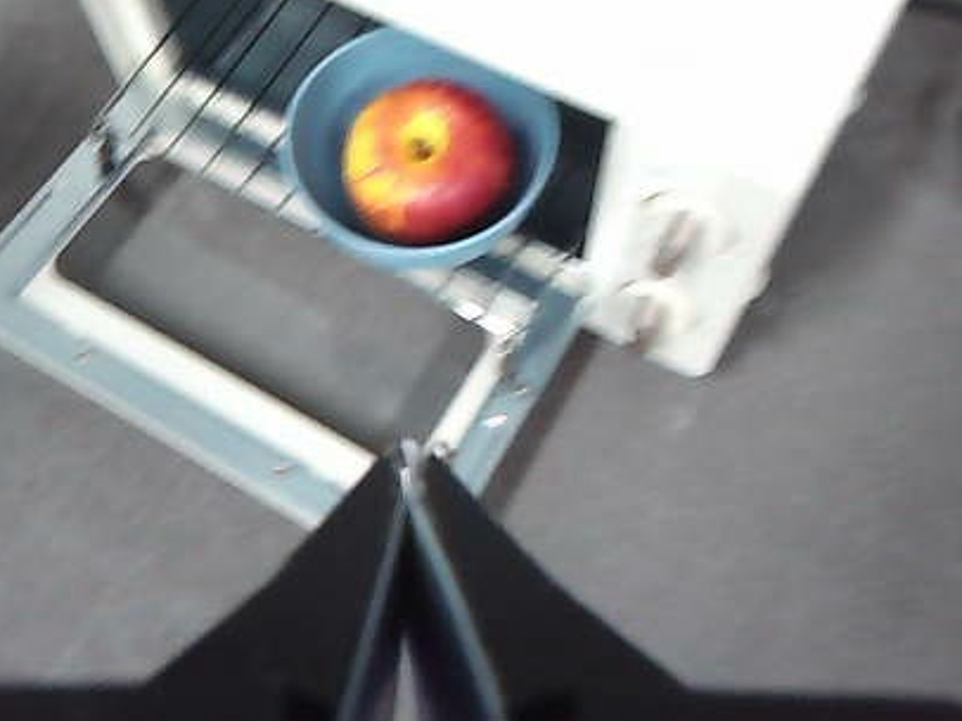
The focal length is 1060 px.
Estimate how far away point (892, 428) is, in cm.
53.7
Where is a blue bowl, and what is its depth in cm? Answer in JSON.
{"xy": [385, 58], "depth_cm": 48.4}
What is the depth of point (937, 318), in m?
0.562
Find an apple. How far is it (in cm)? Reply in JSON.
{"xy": [427, 157], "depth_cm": 45.2}
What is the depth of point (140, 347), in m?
0.529
